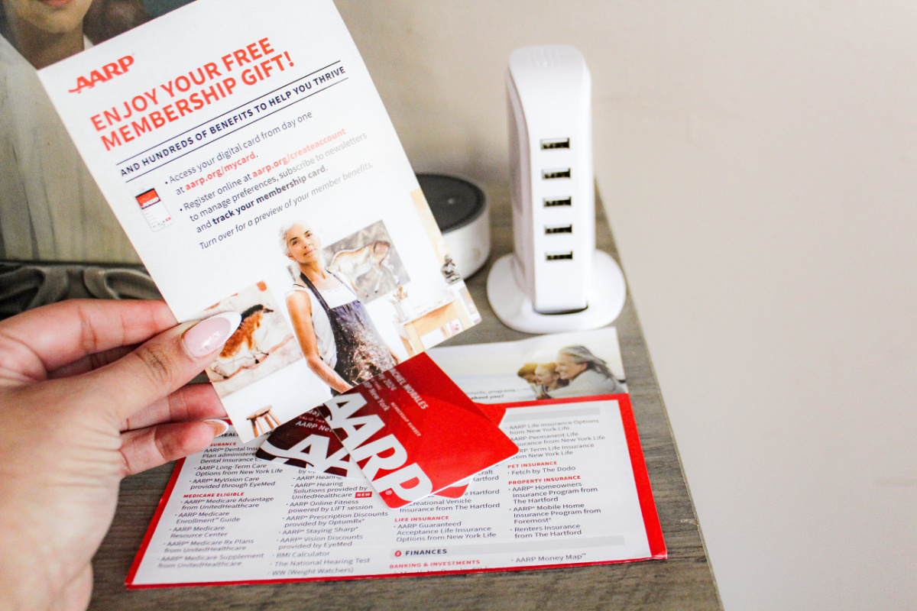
The red aarp card at (414, 432) has a depth from the camera of 36 cm.
The benefits list pamphlet at (416, 538) is at a depth of 32 cm.
Of the white charging station and pixel (792, 265), the shallower in depth is the white charging station.
Measured point to point, pixel (299, 196) and the white charging station at (553, 202) are 13 cm apart.
The red aarp card at (414, 432) lies at a distance from the benefits list pamphlet at (416, 538) of about 6 cm.
